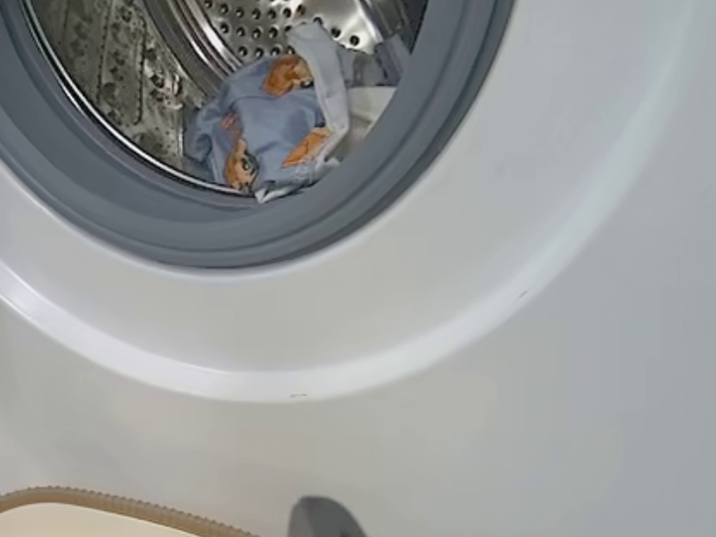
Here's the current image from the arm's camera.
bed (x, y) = no bed in this image
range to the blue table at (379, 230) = not found
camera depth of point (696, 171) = 35 cm
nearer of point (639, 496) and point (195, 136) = point (639, 496)
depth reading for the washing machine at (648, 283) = 38 cm
